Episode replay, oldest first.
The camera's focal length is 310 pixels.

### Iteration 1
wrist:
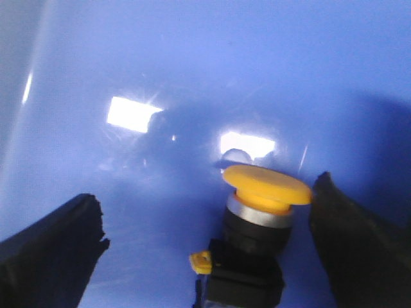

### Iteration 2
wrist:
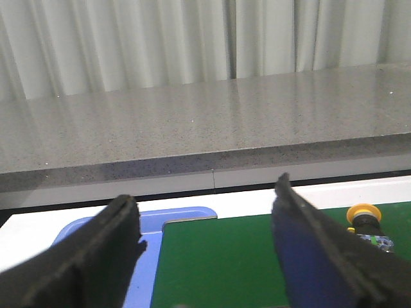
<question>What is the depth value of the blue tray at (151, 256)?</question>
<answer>492 mm.</answer>
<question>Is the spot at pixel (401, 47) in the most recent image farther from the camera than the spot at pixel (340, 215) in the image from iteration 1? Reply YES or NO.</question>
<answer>YES.</answer>
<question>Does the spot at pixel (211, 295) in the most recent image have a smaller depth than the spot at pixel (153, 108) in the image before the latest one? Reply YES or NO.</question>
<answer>NO.</answer>
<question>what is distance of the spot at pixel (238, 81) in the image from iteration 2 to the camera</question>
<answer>1150 mm.</answer>
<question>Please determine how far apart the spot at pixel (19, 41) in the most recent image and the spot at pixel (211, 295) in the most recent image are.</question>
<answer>1161 mm.</answer>
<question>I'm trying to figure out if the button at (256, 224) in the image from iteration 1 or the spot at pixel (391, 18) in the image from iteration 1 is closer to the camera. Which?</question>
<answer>The button at (256, 224) in the image from iteration 1.</answer>
